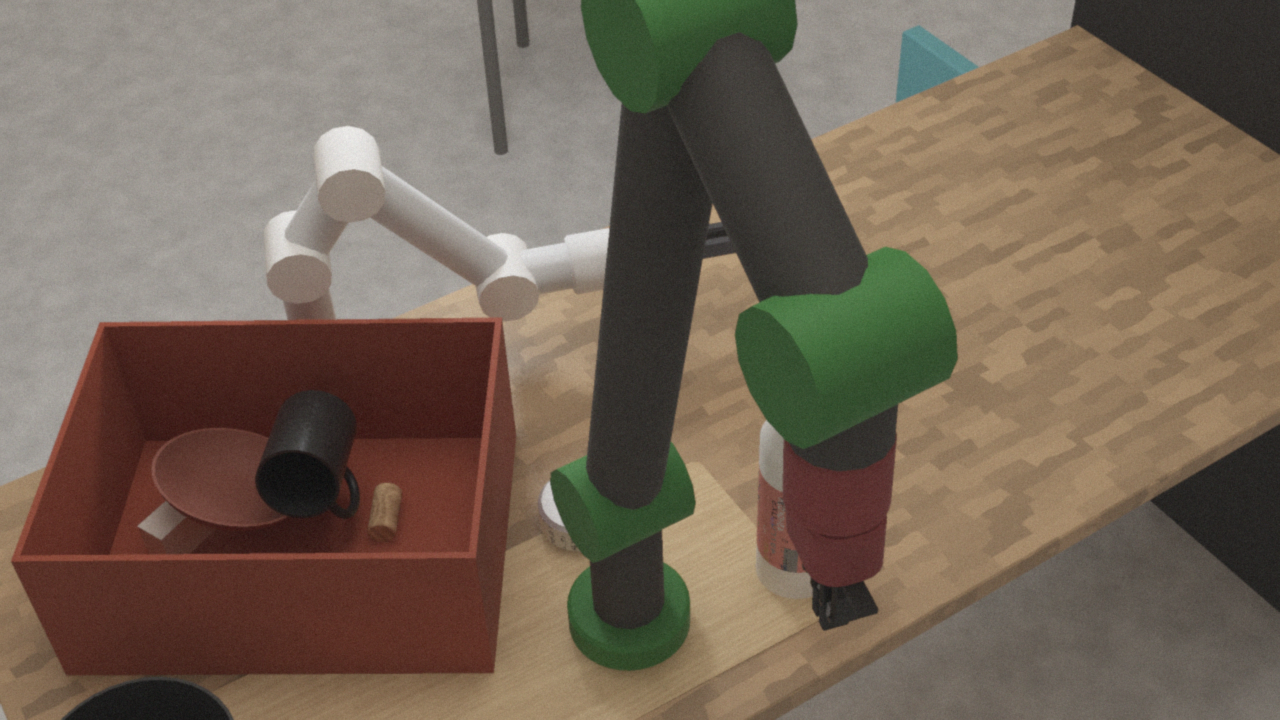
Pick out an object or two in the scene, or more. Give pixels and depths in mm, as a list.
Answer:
- mug (304, 475): 1585 mm
- cylinder (384, 512): 1586 mm

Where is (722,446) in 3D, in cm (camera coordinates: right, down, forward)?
(8.6, 9.0, 168.0)

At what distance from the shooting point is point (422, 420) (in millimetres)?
1675

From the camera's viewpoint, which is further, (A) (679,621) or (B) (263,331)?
(B) (263,331)

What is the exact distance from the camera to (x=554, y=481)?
1387 millimetres

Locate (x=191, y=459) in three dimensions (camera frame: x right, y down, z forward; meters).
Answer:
(-0.444, 0.099, 1.591)

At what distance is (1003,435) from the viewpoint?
1.68m

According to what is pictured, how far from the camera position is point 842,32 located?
3.47 metres

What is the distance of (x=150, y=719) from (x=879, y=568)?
2.369 ft

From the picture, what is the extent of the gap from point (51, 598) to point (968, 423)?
3.015ft

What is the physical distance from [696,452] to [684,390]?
0.09 meters

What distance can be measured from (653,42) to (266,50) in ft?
9.10

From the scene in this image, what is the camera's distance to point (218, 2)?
3.63 metres

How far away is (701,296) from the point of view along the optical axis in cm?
184.7

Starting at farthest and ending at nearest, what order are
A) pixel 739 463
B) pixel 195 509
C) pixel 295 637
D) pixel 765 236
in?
pixel 739 463
pixel 195 509
pixel 295 637
pixel 765 236

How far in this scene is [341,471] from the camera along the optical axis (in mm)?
1523

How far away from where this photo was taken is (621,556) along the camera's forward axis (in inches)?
55.08
